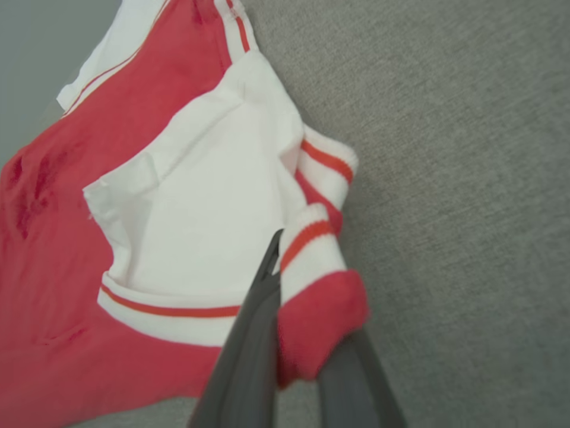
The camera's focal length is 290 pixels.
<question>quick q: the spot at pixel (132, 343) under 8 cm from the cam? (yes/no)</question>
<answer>No.</answer>
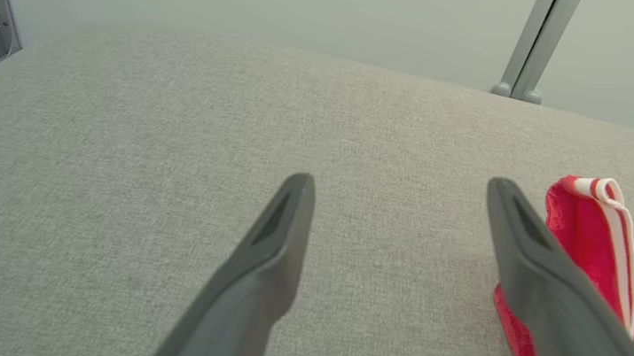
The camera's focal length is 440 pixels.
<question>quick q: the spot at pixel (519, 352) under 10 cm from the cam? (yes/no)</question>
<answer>No.</answer>
